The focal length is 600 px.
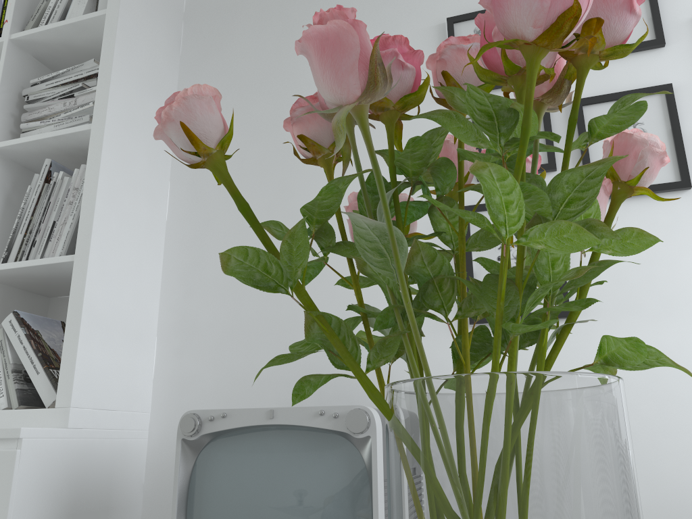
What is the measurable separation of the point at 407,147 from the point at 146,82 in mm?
1598

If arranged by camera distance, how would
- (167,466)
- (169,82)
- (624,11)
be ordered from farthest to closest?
1. (169,82)
2. (167,466)
3. (624,11)

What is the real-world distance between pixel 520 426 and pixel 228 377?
1377 millimetres

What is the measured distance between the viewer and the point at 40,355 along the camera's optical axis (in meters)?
1.49

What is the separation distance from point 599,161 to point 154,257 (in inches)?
62.3

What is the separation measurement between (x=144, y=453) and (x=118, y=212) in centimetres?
66

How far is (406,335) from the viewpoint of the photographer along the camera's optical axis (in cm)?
42

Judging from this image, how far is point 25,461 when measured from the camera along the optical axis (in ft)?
4.15

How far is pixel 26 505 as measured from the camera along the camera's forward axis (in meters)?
1.26

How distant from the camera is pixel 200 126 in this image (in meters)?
0.43

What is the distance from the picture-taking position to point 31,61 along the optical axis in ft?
6.33

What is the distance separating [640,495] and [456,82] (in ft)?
3.71

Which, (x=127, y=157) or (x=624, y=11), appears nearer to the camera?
(x=624, y=11)

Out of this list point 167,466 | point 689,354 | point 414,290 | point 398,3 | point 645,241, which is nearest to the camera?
point 645,241

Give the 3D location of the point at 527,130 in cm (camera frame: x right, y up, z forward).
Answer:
(11, 7, 35)

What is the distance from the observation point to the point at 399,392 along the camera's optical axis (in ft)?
1.29

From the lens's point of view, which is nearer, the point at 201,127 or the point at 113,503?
the point at 201,127

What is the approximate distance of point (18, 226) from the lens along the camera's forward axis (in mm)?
1678

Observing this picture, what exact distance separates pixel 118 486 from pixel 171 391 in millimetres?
273

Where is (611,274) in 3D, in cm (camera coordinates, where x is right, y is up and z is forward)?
(62, -4, 140)

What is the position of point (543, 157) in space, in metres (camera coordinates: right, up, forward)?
(0.50, 0.26, 1.52)

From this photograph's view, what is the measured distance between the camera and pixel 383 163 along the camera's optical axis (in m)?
1.66

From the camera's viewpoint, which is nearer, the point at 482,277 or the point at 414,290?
the point at 414,290
